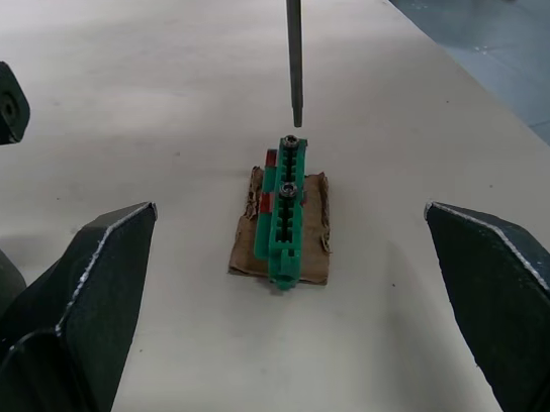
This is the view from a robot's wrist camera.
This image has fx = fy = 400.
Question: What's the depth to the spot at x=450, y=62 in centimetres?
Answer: 18.4

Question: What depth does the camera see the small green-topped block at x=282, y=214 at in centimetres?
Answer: 10.9

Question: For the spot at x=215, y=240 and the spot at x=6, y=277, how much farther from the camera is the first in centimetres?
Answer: 3.0

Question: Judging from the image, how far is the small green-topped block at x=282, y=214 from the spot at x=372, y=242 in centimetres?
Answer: 2.9

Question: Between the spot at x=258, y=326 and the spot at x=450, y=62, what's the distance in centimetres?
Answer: 15.4

